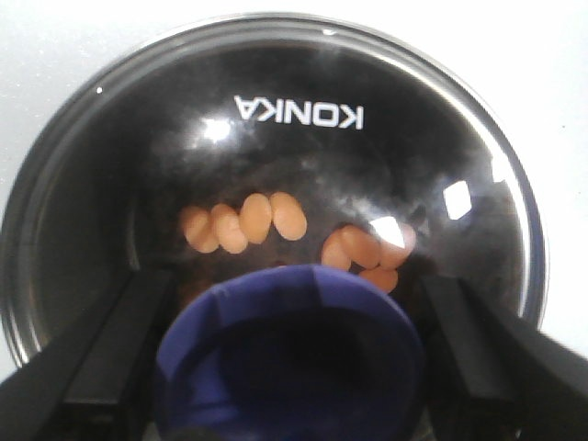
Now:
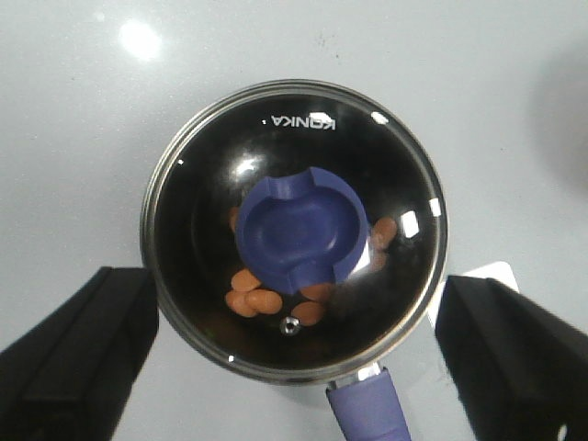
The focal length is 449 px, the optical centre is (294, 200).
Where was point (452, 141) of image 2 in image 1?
[501, 110]
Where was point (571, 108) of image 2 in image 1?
out of view
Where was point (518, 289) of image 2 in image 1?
[564, 308]
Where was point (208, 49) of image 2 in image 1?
out of view
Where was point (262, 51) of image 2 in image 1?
out of view
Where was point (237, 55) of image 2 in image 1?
out of view
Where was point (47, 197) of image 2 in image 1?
out of view
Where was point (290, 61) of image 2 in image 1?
out of view
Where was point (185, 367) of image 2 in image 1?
hidden
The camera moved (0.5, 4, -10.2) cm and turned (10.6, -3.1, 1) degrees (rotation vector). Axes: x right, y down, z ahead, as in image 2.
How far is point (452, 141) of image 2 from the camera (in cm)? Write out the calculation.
Same point in image 1: (501, 110)
Lens distortion: small
With the camera's turn undone = (501, 110) rotated by (-10.6, 3.1, -1) degrees = (526, 189)
Parallax in x = 526 - 452 = 74 px
Pixels from centre = 526 - 294 = 232 px
Depth = (focal length * move right - pixels from centre * move ahead) / parallax = (449 * 0.5 - 232 * (-10.2)) / 74 = (224.5 - (-2366.4)) / 74 = 2590.9 / 74 = 35.0 cm
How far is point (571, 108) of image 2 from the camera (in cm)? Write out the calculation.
Same point in image 1: out of view, so can't triangulate
Depth: about 35.6 cm
